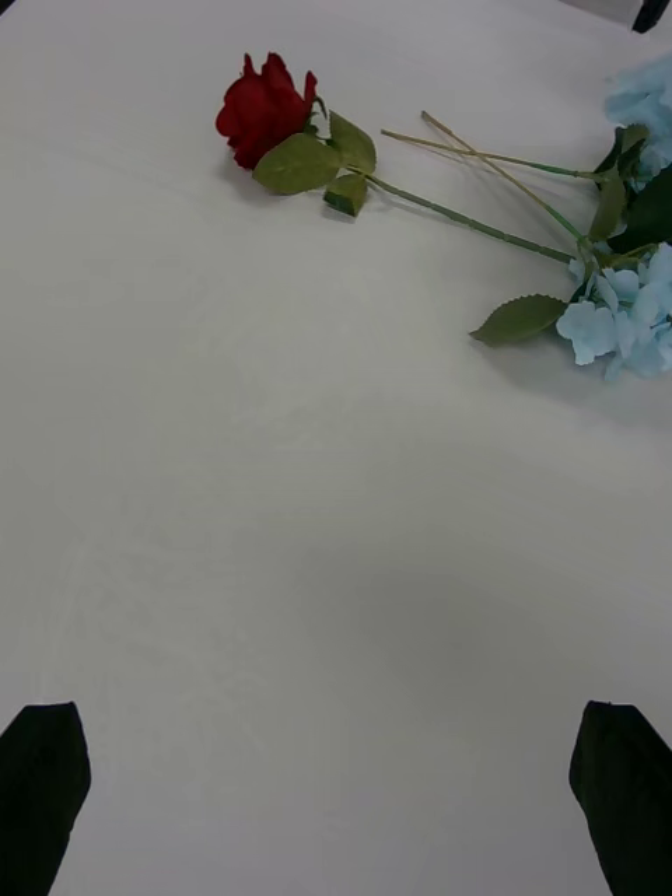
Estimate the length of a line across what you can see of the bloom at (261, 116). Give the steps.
Actual size: about 7.9 cm
Edges: (237, 163), (286, 68)
Size in the image = sqrt((286 - 237)^2 + (163 - 68)^2) = 107 px
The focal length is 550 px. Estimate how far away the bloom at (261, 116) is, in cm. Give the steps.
Depth = focal length * actual size / size in the image = 550 * 7.9 / 107 = 40.6 cm
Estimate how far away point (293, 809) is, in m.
0.298
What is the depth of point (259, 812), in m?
0.296
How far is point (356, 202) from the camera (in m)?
0.443
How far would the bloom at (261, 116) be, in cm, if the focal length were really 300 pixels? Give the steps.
Depth = focal length * actual size / size in the image = 300 * 7.9 / 107 = 22.1 cm
